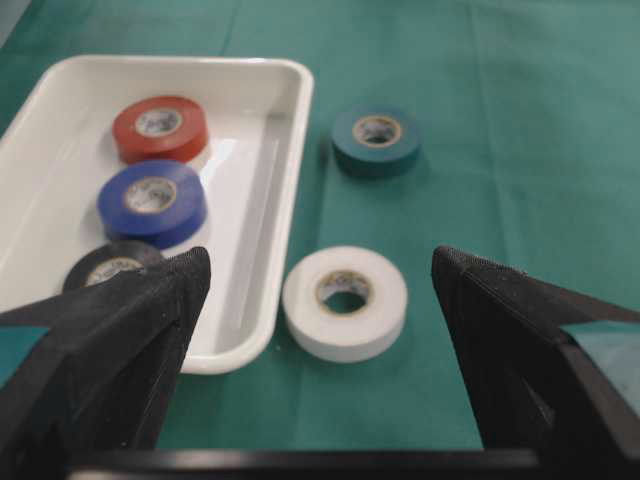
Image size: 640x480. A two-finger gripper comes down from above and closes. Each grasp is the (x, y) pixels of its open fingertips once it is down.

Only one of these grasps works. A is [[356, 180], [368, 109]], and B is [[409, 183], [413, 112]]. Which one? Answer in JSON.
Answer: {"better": "A", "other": "slips"}

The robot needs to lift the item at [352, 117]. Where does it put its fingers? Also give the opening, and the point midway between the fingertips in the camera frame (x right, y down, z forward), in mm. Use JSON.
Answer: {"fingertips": [[325, 139], [427, 143]], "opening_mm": 81, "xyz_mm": [51, -75, 508]}

